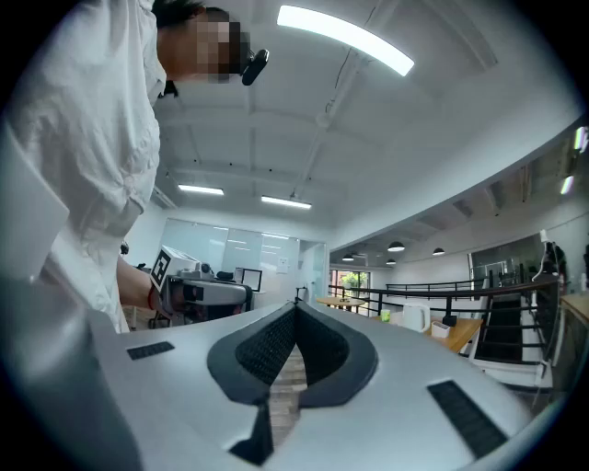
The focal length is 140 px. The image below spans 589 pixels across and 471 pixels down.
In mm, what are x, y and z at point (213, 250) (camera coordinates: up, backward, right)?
(-452, -3944, -2496)

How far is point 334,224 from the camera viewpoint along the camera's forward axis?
4890 millimetres

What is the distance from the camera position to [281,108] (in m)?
2.06

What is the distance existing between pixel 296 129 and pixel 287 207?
2.65m

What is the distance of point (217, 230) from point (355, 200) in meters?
4.30

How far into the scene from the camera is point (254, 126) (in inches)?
95.64

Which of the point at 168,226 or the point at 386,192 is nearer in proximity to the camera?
the point at 386,192

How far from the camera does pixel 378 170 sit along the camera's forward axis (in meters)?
2.79

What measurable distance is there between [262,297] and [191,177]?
4.39 metres

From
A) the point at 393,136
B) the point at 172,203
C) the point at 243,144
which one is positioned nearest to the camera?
the point at 393,136

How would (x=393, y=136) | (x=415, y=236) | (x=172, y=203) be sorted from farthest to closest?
(x=415, y=236) > (x=172, y=203) > (x=393, y=136)

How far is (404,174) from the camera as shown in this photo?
6.807 ft

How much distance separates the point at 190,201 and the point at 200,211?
57.9 cm

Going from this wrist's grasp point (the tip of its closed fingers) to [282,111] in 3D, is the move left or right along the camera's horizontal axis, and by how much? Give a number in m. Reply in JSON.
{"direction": "left", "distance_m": 0.234}

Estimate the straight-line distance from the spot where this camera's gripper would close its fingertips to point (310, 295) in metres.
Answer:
5.85

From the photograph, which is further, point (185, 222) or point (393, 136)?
point (185, 222)

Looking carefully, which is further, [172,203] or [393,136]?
[172,203]

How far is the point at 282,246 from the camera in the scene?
14.709ft

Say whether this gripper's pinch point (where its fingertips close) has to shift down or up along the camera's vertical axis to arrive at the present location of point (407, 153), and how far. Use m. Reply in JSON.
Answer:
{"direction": "up", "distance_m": 1.623}

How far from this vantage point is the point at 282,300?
403.7cm

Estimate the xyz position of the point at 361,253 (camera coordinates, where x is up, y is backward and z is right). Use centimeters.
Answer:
(-92.1, -693.0, 351.5)

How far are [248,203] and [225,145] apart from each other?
2.02m

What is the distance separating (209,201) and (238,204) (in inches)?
41.92

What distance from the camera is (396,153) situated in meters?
2.24

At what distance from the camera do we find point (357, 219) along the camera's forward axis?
11.513 ft

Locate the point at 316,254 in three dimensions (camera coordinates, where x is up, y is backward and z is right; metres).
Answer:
(-0.702, -5.260, 0.818)

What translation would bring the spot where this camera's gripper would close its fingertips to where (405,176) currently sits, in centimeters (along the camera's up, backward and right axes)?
(115.9, -194.7, 204.6)
